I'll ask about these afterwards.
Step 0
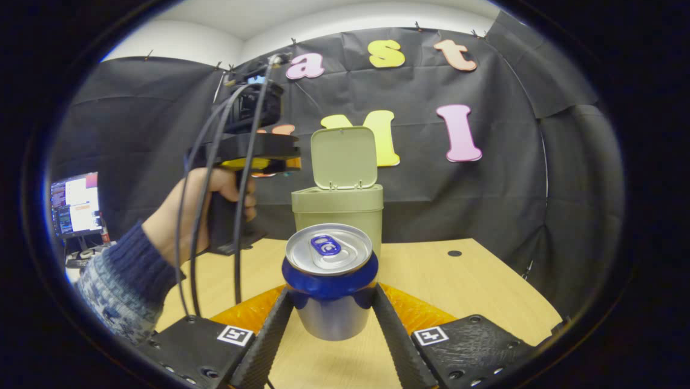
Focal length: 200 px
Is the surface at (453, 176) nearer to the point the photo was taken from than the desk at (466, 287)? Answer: No.
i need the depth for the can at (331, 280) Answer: In camera coordinates, the can at (331, 280) has a depth of 99 mm.
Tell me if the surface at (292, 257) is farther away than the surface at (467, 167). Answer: No.
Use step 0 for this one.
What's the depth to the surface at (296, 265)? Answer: As far as I can tell, the surface at (296, 265) is 103 mm from the camera.
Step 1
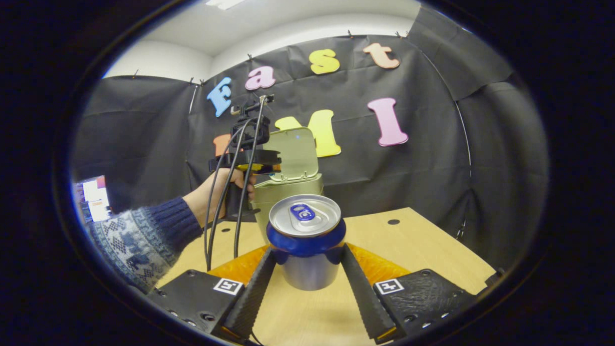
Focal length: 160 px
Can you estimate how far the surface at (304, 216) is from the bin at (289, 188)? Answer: From the bin at (289, 188) to the surface at (304, 216) it is 277 mm.
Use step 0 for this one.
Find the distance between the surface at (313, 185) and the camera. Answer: Relative to the camera, the surface at (313, 185) sits at a depth of 907 mm.
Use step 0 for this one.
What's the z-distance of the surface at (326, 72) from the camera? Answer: Looking through the camera, the surface at (326, 72) is about 858 mm away.
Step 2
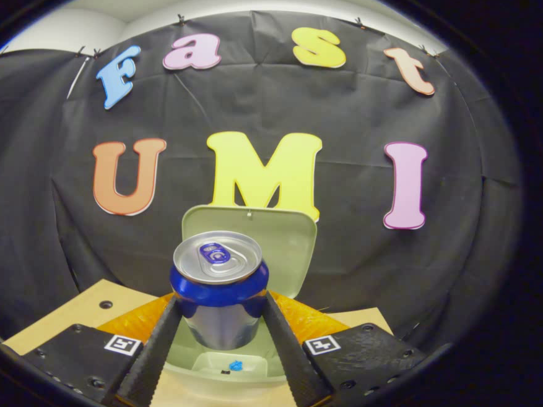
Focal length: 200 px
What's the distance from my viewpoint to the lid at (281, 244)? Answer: In this image, the depth of the lid at (281, 244) is roughly 274 mm.
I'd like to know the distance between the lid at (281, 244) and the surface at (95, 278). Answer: The 3D distance between the lid at (281, 244) and the surface at (95, 278) comes to 941 mm.
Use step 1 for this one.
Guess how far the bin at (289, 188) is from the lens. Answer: The bin at (289, 188) appears at a camera distance of 388 mm.
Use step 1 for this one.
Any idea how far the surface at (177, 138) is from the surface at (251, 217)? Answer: From the surface at (177, 138) to the surface at (251, 217) it is 872 mm.
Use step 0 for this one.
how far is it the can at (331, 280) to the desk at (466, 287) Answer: The can at (331, 280) and the desk at (466, 287) are 487 mm apart.
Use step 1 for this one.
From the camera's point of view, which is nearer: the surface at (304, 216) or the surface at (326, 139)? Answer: Measured from the camera, the closer of the surface at (304, 216) and the surface at (326, 139) is the surface at (304, 216).
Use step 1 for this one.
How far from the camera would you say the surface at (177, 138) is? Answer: The surface at (177, 138) lies at roughly 863 mm from the camera.
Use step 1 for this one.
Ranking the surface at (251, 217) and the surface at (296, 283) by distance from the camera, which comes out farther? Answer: Between the surface at (251, 217) and the surface at (296, 283), the one lying at greater depth is the surface at (251, 217).
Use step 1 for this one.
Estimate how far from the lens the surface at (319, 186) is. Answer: The range from the camera to the surface at (319, 186) is 399 mm.
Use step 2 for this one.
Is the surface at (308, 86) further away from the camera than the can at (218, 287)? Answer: Yes.
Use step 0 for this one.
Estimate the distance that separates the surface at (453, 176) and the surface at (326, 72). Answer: A string stretched from the surface at (453, 176) to the surface at (326, 72) would measure 873 mm.
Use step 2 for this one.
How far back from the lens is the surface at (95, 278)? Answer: The camera sees the surface at (95, 278) at a depth of 590 mm.
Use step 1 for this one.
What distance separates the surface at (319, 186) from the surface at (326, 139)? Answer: Between the surface at (319, 186) and the surface at (326, 139), the distance is 519 mm.
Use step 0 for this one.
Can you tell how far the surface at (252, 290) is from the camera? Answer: Along the camera's viewing axis, the surface at (252, 290) is 446 mm out.
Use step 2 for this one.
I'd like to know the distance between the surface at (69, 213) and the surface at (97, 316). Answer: The estimated distance from the surface at (97, 316) to the surface at (69, 213) is 515 mm.
